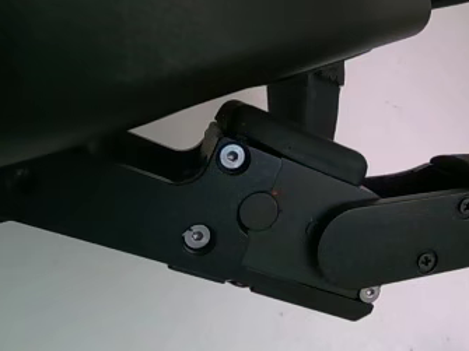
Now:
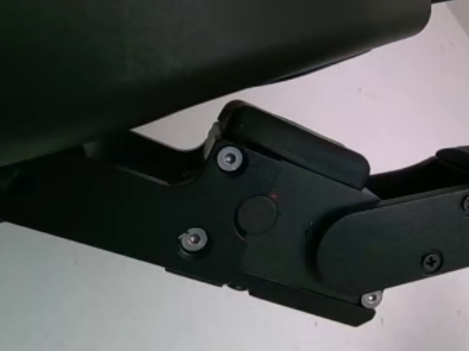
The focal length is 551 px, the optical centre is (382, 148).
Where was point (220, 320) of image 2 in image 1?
out of view
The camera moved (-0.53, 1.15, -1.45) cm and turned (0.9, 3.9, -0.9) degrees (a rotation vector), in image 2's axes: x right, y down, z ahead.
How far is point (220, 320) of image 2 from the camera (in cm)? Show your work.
Match in image 1: out of view, so can't triangulate
Depth by eye ~ 17.9 cm
